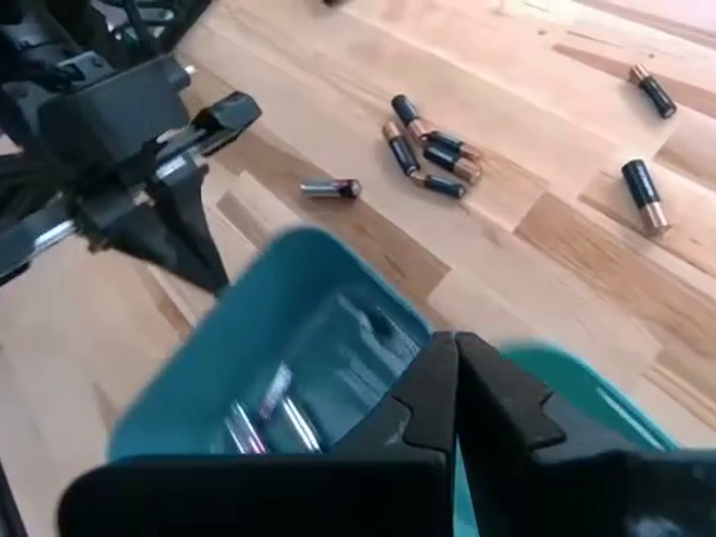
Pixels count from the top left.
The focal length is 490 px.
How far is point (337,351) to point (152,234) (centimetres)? 14.5 cm
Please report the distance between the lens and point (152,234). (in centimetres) 28.4 cm
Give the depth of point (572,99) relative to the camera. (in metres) 0.334 m
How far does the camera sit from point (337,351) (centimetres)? 35.3 cm
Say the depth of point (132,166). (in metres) 0.277 m
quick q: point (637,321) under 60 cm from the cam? yes
